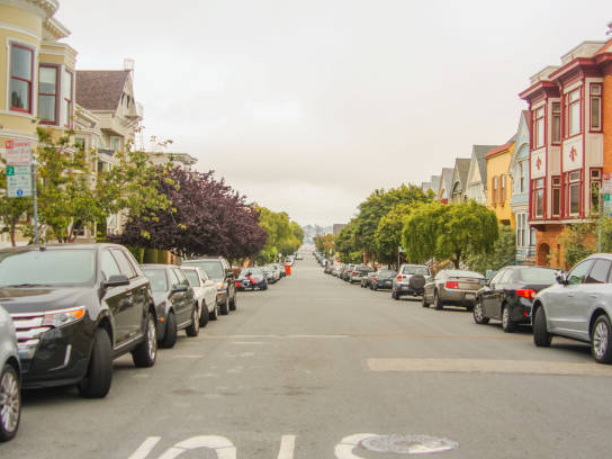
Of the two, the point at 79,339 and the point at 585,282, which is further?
the point at 585,282

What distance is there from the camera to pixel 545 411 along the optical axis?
8043mm

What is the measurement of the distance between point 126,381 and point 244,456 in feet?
14.3

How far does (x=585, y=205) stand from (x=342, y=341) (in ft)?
67.5

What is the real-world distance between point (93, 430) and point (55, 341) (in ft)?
3.95

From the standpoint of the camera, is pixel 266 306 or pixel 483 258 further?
pixel 483 258

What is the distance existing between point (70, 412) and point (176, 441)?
1.95 meters

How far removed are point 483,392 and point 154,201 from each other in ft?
44.0

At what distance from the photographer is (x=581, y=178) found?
32227 mm

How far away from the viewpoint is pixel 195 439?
6.77m

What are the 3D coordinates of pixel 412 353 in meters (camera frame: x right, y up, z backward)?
(1.85, -2.16, -12.91)

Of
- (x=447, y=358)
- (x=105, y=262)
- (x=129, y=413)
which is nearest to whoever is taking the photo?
(x=129, y=413)

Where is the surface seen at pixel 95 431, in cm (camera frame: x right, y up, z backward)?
(-203, -194, -717)

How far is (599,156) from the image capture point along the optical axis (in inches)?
1251

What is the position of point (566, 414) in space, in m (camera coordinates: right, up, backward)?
(2.77, -1.97, -7.90)

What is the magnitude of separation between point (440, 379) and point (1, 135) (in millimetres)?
17698

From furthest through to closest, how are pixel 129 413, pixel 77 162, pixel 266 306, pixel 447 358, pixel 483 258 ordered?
pixel 483 258, pixel 266 306, pixel 77 162, pixel 447 358, pixel 129 413

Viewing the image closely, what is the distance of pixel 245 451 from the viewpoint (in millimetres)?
6327

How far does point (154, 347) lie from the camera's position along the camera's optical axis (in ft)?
38.1

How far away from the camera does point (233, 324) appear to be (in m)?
19.6

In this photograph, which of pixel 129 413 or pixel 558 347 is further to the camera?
pixel 558 347

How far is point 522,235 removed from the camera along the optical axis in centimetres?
4653

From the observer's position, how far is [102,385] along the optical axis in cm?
863
